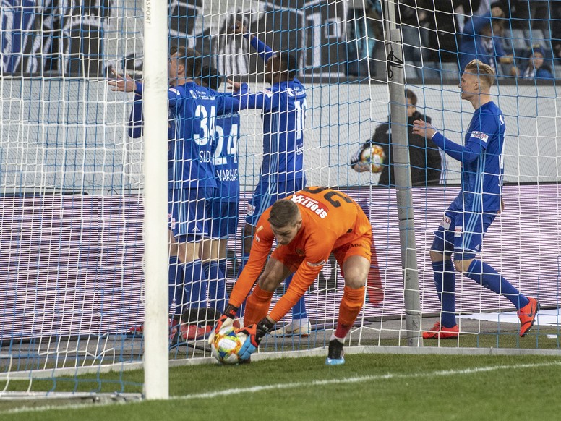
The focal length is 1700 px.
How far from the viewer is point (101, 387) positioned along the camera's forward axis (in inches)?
385

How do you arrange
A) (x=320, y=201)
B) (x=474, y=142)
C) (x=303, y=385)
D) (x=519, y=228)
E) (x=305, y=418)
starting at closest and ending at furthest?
(x=305, y=418) → (x=303, y=385) → (x=320, y=201) → (x=474, y=142) → (x=519, y=228)

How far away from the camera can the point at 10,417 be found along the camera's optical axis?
7.86 m

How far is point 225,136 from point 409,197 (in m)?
1.73

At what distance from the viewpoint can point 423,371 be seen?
10.6 m

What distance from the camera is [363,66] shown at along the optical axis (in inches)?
798

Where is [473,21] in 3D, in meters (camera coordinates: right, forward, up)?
(2.13, 18.84, 2.09)

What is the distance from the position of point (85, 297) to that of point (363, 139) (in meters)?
5.16

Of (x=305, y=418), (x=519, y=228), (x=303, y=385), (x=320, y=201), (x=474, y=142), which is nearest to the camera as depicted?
(x=305, y=418)

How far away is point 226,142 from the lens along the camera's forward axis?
46.4ft

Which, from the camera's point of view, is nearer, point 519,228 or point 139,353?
point 139,353

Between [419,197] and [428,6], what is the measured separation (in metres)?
3.13

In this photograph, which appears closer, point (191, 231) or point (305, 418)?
point (305, 418)

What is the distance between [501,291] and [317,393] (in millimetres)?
4967

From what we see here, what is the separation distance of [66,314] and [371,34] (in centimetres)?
778

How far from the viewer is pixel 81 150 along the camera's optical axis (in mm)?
14922

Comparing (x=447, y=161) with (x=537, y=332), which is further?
(x=447, y=161)

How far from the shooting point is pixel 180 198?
42.4 ft

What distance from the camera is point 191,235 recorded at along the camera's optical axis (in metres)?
13.4

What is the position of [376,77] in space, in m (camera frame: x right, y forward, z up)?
(1.15, 20.47, 1.60)

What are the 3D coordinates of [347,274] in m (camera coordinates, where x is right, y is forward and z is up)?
(0.45, 11.55, -0.43)

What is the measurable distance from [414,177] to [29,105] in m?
6.55

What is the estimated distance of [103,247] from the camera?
47.3 ft
